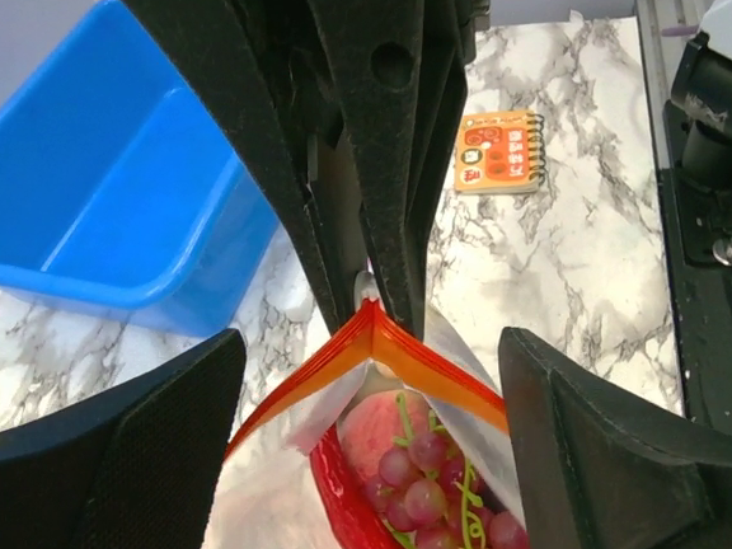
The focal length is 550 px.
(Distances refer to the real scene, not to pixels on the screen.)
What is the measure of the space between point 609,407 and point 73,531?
8.1cm

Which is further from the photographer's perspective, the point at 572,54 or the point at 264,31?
the point at 572,54

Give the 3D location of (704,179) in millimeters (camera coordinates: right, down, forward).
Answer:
(292, -82, 455)

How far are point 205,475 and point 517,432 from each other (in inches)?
2.91

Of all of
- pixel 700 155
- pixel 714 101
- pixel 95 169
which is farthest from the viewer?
pixel 95 169

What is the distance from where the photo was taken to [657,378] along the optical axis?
0.397 meters

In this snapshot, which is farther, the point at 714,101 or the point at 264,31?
the point at 714,101

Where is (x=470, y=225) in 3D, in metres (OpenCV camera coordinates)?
(0.099, -0.046, 0.512)

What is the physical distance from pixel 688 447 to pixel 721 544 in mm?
15

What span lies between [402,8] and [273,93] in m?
0.031

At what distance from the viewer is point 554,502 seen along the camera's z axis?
0.105m

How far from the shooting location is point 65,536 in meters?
0.072

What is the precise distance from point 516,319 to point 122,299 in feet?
0.986

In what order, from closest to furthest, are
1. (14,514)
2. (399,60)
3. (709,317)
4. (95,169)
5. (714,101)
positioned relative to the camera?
1. (14,514)
2. (399,60)
3. (714,101)
4. (709,317)
5. (95,169)

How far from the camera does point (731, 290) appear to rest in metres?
0.418

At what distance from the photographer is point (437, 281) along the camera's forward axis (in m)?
0.488

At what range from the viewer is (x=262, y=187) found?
0.122 m

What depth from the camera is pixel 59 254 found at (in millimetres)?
612

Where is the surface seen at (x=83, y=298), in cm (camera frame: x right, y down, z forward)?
(-20.2, 1.7, 40.4)

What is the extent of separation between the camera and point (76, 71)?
0.621 m

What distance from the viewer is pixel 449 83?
5.50 inches

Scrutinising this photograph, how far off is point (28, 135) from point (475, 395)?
0.599m

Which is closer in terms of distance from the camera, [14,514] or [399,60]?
[14,514]
